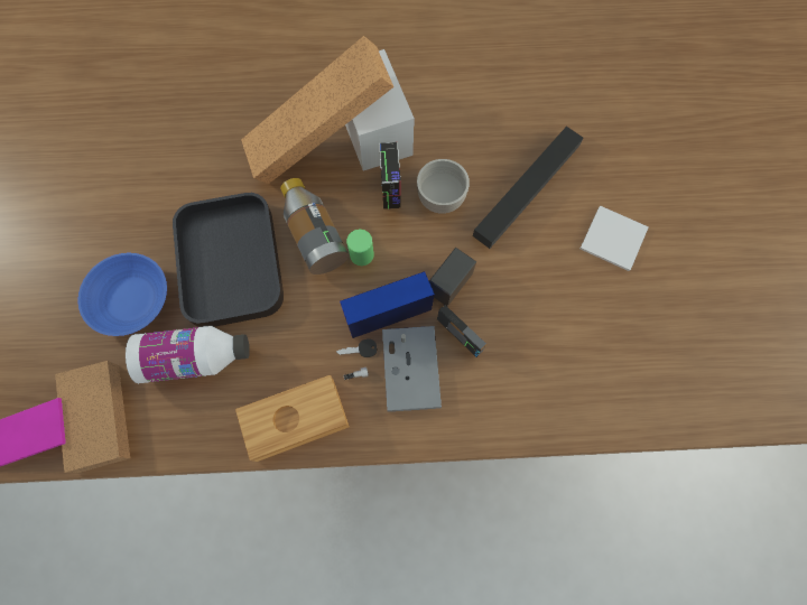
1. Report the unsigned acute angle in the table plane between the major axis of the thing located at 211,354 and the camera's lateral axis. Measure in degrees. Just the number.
7
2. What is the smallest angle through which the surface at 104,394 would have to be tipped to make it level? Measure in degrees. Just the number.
1
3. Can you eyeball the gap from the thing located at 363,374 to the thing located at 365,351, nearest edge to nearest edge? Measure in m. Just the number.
0.014
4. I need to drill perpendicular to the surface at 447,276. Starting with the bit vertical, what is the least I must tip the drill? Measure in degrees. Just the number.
0
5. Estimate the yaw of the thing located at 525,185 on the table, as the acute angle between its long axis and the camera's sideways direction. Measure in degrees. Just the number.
50
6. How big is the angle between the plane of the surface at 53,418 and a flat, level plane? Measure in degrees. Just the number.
16
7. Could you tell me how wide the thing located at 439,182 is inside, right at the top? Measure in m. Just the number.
0.064
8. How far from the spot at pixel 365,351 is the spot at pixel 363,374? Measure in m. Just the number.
0.033
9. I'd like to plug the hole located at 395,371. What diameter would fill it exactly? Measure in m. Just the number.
0.011
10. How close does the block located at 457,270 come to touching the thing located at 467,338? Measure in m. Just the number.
0.012
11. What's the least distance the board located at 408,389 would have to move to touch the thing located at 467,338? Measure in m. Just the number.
0.011
